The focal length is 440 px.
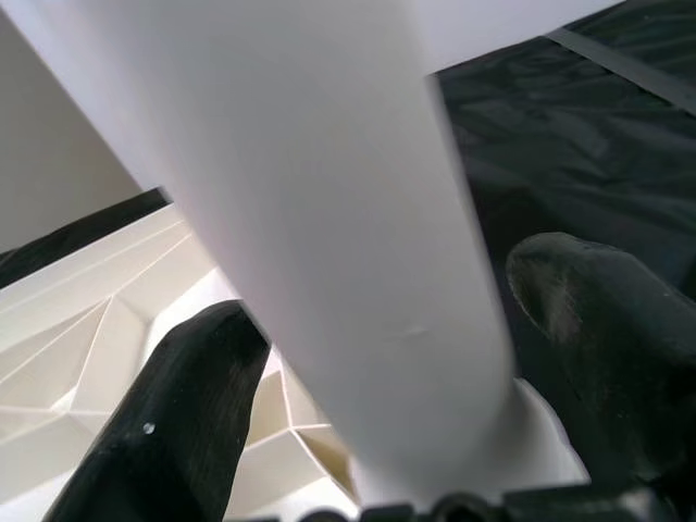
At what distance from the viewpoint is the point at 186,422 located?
0.06m

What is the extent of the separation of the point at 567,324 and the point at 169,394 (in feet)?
0.22

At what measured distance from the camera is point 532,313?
0.10 meters

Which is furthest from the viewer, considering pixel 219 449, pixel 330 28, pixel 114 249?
pixel 114 249

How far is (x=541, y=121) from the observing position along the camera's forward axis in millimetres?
445

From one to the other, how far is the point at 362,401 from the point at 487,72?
51.1 centimetres

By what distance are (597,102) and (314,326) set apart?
1.600ft

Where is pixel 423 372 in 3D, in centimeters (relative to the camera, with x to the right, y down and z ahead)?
(1.2, 1.8, 6.9)

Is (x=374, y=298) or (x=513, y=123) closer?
(x=374, y=298)

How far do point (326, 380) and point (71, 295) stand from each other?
0.31 meters

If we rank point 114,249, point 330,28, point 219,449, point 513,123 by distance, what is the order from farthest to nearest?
point 513,123 → point 114,249 → point 219,449 → point 330,28

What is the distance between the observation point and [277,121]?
49 millimetres

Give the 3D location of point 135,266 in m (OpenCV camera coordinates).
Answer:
(-0.157, 0.008, 0.322)

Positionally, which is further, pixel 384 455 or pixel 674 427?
pixel 384 455

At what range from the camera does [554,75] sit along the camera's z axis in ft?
1.60

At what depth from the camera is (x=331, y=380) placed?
0.07m

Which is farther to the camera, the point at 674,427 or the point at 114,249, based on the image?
the point at 114,249

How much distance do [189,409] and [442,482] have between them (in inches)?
1.83

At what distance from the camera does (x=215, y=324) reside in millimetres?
78

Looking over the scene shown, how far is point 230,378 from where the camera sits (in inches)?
2.94

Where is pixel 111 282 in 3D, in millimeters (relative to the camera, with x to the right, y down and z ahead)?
(-172, 19, 318)

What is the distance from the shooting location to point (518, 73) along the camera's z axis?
0.49 metres

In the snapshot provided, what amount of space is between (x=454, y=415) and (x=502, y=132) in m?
0.43
